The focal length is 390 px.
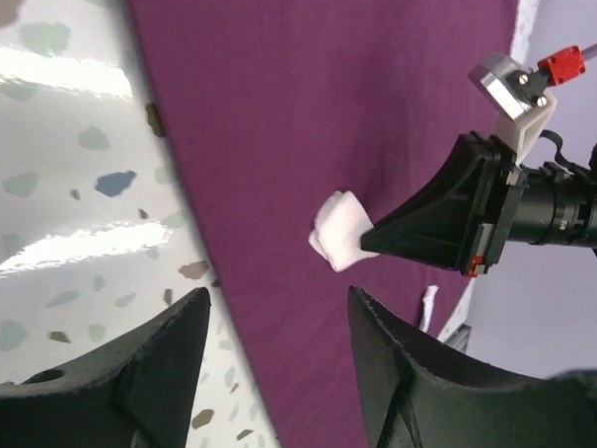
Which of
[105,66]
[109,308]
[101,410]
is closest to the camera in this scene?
[101,410]

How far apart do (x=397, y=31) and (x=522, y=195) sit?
17.5 centimetres

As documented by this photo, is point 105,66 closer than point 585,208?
Yes

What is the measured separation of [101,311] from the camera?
191 mm

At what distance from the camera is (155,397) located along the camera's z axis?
89mm

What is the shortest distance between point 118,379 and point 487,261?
284mm

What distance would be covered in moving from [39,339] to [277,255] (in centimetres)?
15.2

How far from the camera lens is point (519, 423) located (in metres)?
0.044

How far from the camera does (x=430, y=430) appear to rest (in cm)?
6.2

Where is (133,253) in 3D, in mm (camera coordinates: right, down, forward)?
(-85, 15, 198)

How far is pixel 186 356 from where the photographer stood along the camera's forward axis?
4.50 inches

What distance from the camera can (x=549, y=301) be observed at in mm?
767

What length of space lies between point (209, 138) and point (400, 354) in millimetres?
165

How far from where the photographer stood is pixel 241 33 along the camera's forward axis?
0.211 metres

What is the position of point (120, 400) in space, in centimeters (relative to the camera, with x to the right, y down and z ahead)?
(-3.3, 3.3, 7.1)

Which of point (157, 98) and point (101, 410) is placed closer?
point (101, 410)

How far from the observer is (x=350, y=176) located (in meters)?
0.336

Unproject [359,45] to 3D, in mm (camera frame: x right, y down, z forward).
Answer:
(47, -138, 297)

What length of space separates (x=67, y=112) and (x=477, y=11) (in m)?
0.489

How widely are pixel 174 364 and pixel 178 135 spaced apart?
0.422 feet

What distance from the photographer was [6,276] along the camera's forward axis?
156mm

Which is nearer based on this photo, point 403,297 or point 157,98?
point 157,98

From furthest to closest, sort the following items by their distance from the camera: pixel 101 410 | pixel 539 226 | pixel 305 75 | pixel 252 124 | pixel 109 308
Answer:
pixel 539 226
pixel 305 75
pixel 252 124
pixel 109 308
pixel 101 410
